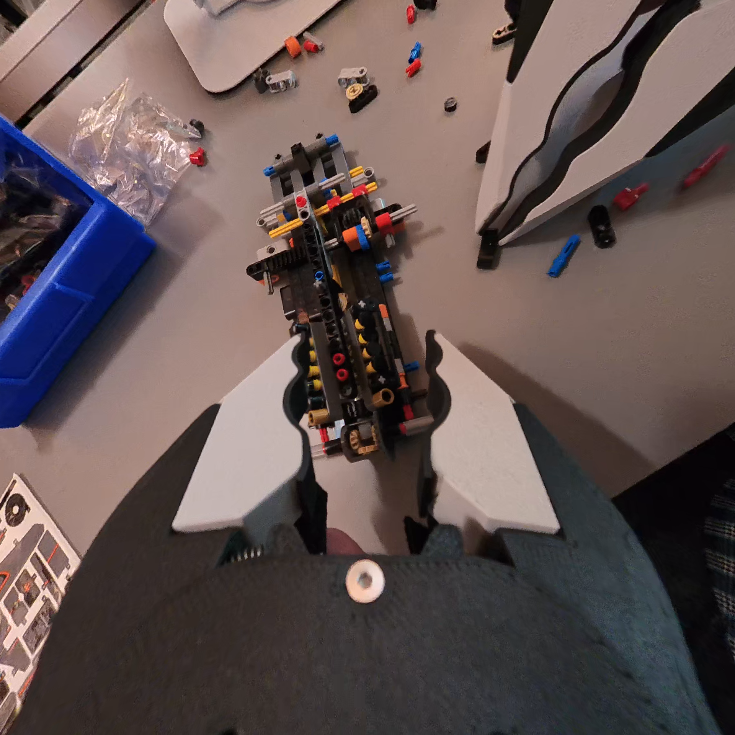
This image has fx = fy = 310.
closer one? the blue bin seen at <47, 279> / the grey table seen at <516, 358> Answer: The grey table, by the look of it.
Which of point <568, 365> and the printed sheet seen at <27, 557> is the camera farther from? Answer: It would be the printed sheet seen at <27, 557>.
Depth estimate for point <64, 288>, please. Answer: 7.9 in from the camera.
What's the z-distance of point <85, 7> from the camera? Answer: The camera is 14.0 in from point <85, 7>.
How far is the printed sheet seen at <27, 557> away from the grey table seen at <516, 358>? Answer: That's roughly 14.1 in.
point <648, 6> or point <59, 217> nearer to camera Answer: That's point <648, 6>.
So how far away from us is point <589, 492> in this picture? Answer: Around 2.6 in.
